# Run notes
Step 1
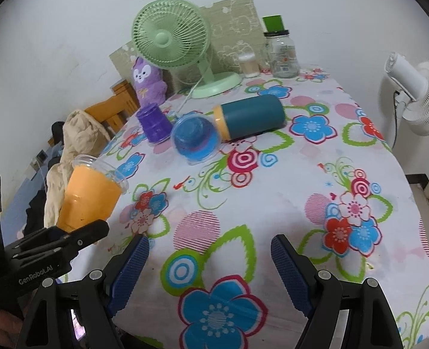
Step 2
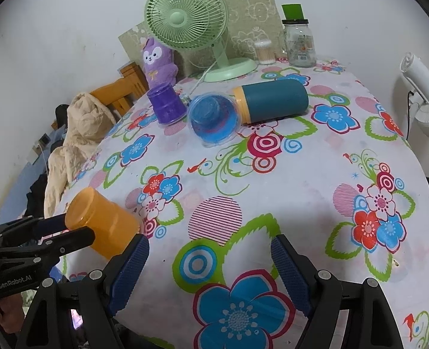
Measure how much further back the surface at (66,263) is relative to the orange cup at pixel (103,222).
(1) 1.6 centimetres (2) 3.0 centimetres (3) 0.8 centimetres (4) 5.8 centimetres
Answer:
(4)
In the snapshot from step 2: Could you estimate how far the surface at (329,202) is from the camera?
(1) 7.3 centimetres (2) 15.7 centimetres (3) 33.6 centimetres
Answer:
(2)
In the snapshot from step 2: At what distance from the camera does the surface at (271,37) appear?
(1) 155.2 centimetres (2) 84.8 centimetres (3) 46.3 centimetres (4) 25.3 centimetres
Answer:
(3)
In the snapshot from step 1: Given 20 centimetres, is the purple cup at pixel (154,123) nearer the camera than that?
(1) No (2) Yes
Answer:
(1)
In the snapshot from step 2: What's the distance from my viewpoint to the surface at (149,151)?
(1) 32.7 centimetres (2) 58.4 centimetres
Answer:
(1)
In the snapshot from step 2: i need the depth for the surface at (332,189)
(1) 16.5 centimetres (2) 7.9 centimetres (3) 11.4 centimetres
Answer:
(1)
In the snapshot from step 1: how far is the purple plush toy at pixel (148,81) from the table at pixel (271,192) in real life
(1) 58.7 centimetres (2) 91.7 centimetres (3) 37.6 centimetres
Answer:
(1)
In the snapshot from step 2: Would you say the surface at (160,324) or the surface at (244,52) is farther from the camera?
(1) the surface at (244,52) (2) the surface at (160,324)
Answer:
(1)
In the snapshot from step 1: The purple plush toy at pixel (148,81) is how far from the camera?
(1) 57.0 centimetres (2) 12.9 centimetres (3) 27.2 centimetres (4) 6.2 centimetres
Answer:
(1)
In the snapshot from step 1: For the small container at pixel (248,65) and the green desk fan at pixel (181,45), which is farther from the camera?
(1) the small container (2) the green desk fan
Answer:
(1)
